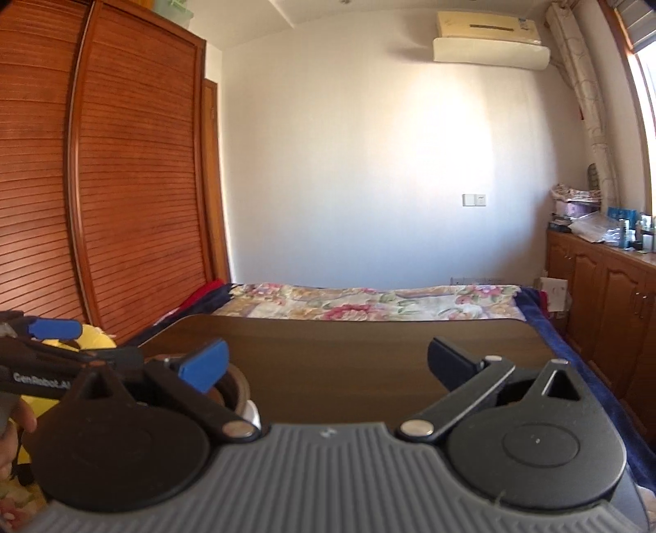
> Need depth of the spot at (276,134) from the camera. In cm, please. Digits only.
220.3
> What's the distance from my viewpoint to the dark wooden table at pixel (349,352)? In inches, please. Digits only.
17.1
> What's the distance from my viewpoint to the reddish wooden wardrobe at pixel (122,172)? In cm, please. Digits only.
88.3
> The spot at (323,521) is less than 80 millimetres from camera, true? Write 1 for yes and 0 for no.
1
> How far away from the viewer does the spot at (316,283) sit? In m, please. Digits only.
2.394
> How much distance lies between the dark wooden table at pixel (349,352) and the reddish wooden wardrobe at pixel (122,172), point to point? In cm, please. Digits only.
102.9
